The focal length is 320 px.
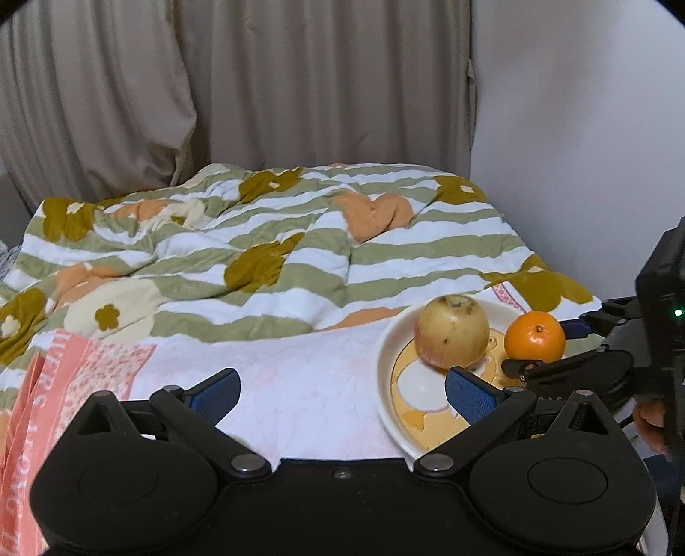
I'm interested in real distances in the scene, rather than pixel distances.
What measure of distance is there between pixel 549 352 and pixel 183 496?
0.898 ft

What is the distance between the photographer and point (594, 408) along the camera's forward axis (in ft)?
0.241

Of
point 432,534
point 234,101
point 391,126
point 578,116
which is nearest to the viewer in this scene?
point 432,534

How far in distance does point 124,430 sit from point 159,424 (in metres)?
0.019

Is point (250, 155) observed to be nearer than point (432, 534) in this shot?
No

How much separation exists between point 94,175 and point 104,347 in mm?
1103

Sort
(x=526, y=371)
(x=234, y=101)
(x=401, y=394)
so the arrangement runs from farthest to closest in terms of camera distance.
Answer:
1. (x=234, y=101)
2. (x=401, y=394)
3. (x=526, y=371)

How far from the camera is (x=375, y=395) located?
24.8 centimetres

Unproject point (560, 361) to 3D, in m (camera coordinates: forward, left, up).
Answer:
(0.185, -0.153, -0.044)

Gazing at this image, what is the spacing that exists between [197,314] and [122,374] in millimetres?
331

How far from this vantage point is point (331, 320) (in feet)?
1.947

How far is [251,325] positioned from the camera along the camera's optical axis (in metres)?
0.549

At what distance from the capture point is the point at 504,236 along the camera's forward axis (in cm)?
76.2

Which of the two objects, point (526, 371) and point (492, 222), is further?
point (492, 222)

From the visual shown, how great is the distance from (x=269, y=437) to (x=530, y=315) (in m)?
0.254

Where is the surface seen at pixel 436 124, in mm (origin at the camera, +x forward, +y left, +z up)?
(1204, -407, 758)

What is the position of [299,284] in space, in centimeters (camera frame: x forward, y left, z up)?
(60.3, 8.3, 2.7)

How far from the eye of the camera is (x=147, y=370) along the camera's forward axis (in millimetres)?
308

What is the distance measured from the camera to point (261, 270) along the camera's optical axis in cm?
68.1

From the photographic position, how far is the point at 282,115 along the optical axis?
3.642 feet

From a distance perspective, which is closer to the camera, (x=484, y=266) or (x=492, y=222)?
(x=484, y=266)

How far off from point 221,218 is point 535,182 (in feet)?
3.240

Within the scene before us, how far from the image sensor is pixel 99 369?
0.304 meters
